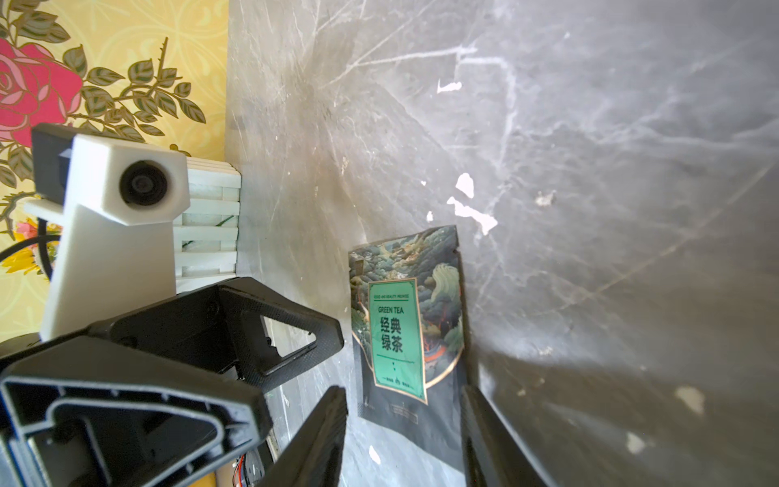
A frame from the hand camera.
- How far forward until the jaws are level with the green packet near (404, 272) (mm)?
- About 54 millimetres.
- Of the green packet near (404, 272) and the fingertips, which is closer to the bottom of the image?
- The fingertips are closer to the bottom edge than the green packet near (404, 272).
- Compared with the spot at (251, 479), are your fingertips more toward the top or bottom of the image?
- The fingertips are closer to the top edge than the spot at (251, 479).
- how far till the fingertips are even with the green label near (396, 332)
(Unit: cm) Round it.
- 4 centimetres more.
